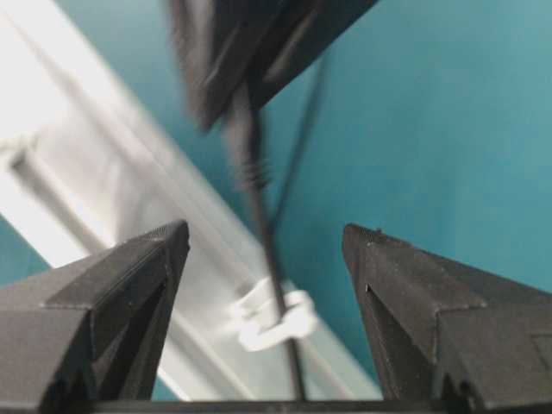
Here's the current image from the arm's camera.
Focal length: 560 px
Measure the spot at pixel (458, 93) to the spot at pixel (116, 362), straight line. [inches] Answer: 8.9 in.
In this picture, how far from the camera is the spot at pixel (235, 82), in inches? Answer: 6.1 in.
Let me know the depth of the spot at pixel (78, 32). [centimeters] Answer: 22.2 cm.
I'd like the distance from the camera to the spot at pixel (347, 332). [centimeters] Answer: 25.9 cm.
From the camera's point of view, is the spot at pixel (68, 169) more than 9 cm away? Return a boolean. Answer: True
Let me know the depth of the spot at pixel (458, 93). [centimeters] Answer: 28.0 cm.
